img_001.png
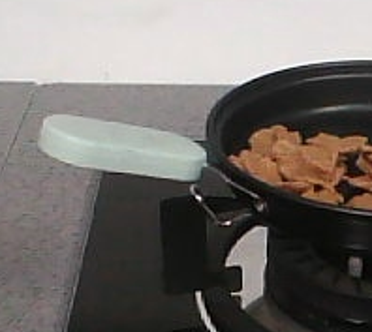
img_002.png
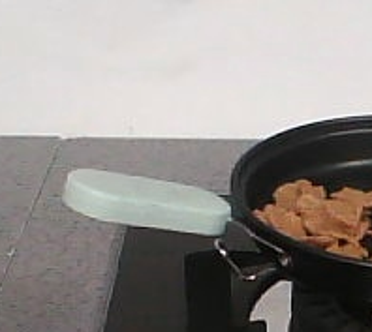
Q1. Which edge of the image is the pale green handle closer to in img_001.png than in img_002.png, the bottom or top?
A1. top

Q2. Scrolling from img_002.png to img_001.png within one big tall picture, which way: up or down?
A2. down

